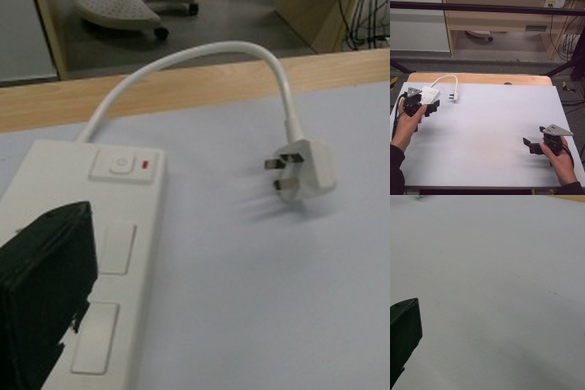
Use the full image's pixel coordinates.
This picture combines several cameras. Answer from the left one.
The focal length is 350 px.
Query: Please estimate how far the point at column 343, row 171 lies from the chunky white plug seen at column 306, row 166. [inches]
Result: 2.5 in.
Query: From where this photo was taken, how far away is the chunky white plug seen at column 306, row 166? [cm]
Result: 21.2 cm.
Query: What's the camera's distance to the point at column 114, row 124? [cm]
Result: 28.4 cm.
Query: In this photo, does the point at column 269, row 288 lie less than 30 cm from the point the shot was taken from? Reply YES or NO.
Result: YES.
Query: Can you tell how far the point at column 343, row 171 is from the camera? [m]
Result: 0.260 m.
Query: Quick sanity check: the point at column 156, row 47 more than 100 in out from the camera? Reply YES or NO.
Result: NO.
